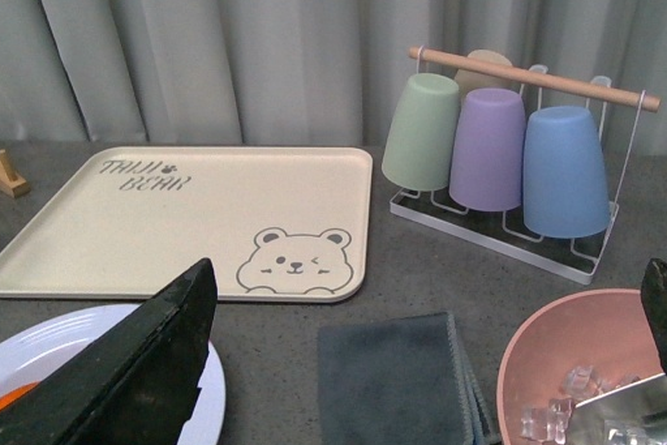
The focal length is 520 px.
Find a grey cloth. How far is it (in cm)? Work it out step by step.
Pixel: (395, 385)
Endpoints: (318, 403), (477, 383)
Apparent size = √((477 - 318)² + (403 - 383)²) = 160 px
Physical size ≈ 12.4 cm
Depth = focal length · physical size / apparent size = 520 · 12.4 / 160 = 40.3 cm
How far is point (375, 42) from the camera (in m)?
0.699
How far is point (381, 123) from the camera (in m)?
0.754
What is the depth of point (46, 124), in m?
0.757
